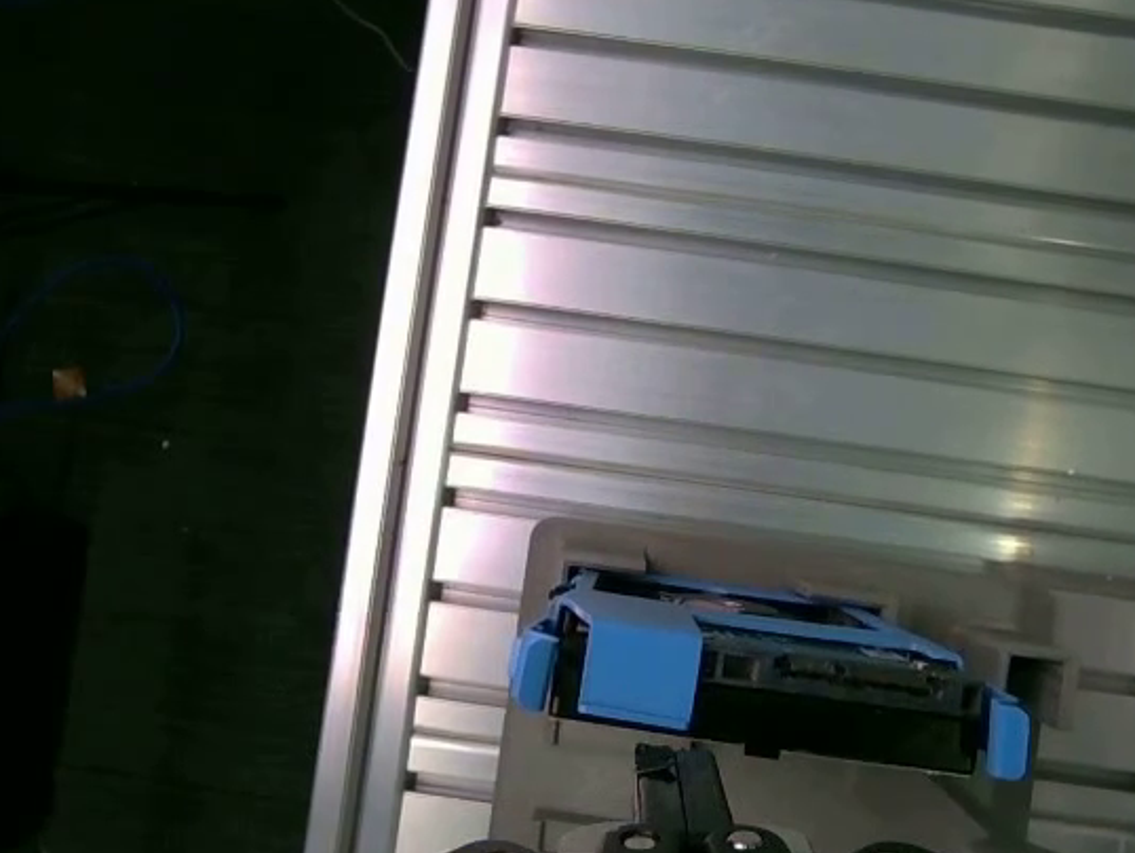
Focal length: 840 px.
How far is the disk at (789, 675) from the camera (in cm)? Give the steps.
Actual size ~ 11.5 cm
Edge pixels: (518, 635), (1025, 710)
Size in pixels = sqrt((1025 - 518)**2 + (710 - 635)**2) = 513 px
Distance = focal length * actual size / size in pixels = 840 * 11.5 / 513 = 18.8 cm
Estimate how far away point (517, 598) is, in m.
0.347
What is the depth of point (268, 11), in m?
1.190
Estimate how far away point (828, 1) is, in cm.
35.3
